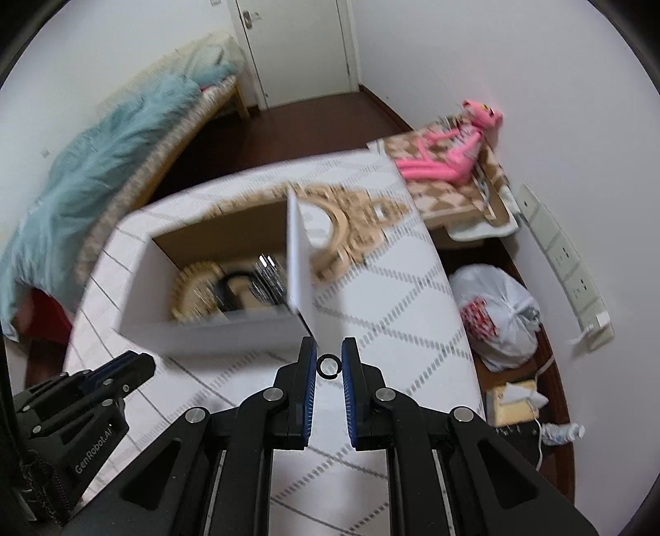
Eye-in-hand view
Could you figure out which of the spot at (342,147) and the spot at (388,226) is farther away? spot at (342,147)
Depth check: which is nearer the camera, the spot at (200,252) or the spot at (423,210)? spot at (200,252)
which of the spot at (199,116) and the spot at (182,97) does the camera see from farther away spot at (199,116)
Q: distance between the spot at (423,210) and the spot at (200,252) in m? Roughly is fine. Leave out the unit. 0.54
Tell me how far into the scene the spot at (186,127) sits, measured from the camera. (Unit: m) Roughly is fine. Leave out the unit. 0.88
